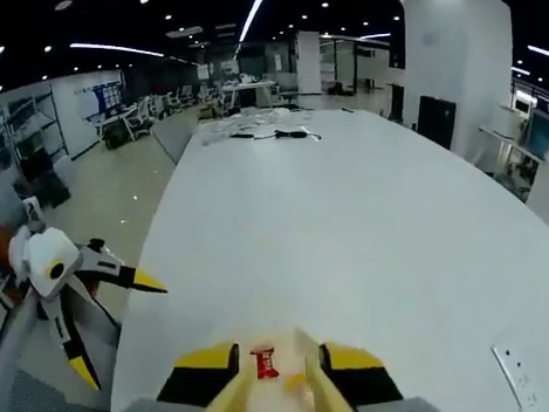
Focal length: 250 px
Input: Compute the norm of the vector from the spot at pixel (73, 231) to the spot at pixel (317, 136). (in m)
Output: 2.85
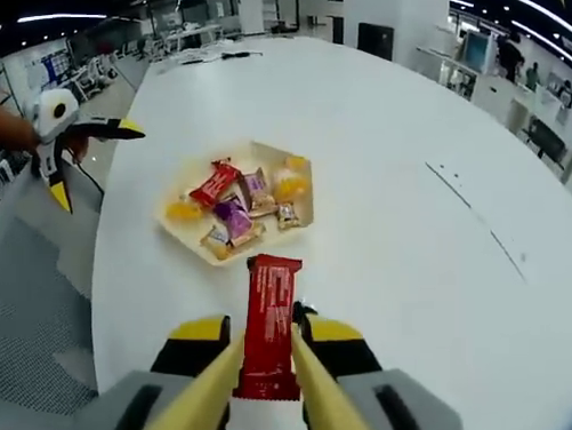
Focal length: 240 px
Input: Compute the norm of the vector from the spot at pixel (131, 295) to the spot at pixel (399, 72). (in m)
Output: 1.14
